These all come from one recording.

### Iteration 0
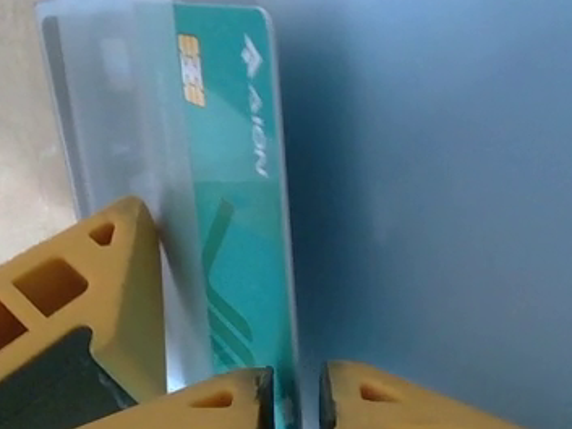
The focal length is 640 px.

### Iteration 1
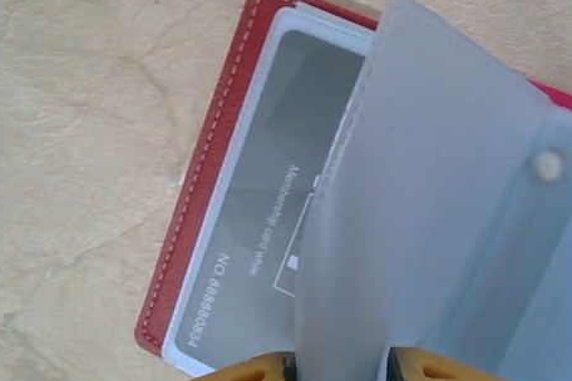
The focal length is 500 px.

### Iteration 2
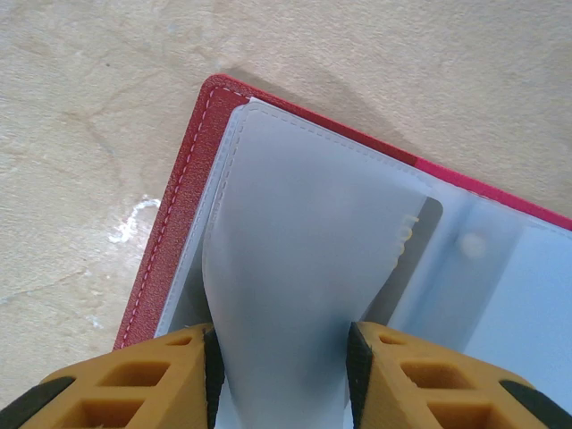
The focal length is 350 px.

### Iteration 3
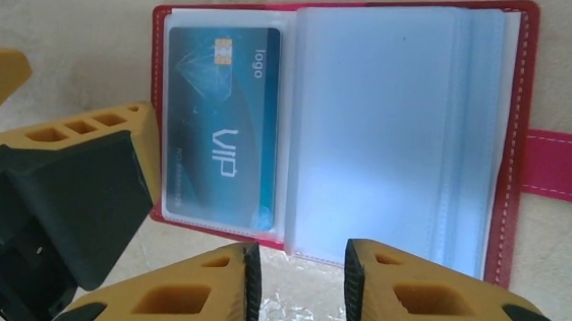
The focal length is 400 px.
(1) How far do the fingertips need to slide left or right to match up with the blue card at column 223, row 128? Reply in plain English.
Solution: I need to move sideways to line up with the blue card at column 223, row 128, and the move is 3.5cm left.
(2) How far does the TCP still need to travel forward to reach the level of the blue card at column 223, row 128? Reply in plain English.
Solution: For the fingertips to be even with the blue card at column 223, row 128, the arm must advance 8.3cm.
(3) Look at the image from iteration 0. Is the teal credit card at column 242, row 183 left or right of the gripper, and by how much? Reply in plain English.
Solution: The lateral shift required before the jaws line up with the teal credit card at column 242, row 183 is 0.9cm left.
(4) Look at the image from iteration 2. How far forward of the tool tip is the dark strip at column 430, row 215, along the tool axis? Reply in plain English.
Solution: In the gripper's forward direction, the gap from the tips to the dark strip at column 430, row 215 measures 1.2cm.
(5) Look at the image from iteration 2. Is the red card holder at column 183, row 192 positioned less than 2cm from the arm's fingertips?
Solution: No.
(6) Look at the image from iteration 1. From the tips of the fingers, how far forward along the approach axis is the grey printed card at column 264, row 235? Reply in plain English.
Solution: The fingertips would come level with the grey printed card at column 264, row 235 after a forward move of 3.5cm.
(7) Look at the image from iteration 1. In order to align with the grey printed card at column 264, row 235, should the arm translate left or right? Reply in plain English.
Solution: The grey printed card at column 264, row 235 is positioned to the gripper's left.
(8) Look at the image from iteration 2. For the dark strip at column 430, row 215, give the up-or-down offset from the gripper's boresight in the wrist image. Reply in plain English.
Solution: The vertical component of the dark strip at column 430, row 215's offset from the gripper axis, in the wrist image, is 3.2cm up.
